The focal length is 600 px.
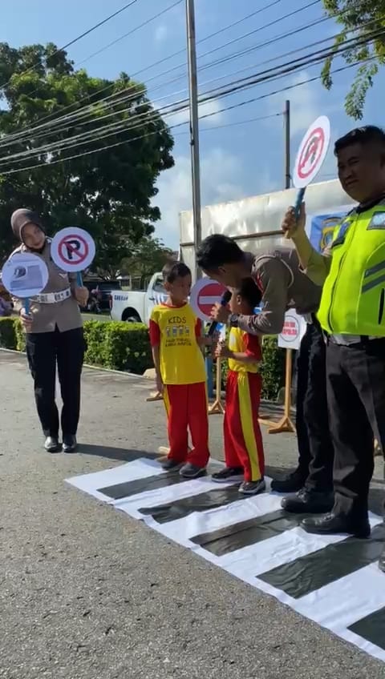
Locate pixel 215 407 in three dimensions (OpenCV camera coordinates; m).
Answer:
(0.25, 0.75, 6.51)

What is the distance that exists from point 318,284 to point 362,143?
0.79m

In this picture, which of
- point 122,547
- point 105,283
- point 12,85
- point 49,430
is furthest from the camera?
point 105,283

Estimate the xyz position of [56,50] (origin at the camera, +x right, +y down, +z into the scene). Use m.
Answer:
(-6.54, -13.91, 28.64)

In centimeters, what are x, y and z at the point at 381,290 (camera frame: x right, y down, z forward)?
(81, -21, 256)

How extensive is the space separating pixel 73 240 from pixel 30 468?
1819 millimetres

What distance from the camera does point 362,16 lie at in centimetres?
909

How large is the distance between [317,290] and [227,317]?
0.56m

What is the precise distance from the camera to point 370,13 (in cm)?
898

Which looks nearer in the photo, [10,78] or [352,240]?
[352,240]

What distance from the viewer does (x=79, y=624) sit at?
2428 mm

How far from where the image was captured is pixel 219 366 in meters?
6.48

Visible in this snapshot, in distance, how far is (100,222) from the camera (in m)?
26.0

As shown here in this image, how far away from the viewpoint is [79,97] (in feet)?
83.7

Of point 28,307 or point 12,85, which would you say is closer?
point 28,307

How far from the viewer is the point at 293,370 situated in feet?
21.8

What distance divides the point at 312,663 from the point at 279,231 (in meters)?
6.12

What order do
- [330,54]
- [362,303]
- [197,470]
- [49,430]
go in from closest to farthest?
[362,303] < [197,470] < [49,430] < [330,54]

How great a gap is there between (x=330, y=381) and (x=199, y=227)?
4.92m

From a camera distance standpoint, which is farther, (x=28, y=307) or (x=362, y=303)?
(x=28, y=307)

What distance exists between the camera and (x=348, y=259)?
8.84ft

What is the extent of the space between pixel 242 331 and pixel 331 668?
6.53 feet

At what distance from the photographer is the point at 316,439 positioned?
11.5 ft
